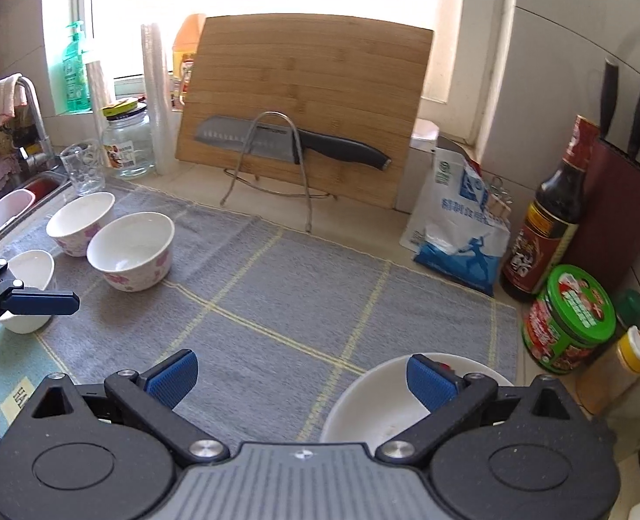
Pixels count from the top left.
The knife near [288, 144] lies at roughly 0.407 m from the camera.
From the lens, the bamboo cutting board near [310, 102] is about 0.394 m away.
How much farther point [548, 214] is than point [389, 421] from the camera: 0.057 m.
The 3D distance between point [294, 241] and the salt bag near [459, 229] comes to 0.208 m.
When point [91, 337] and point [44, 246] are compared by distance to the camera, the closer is point [91, 337].
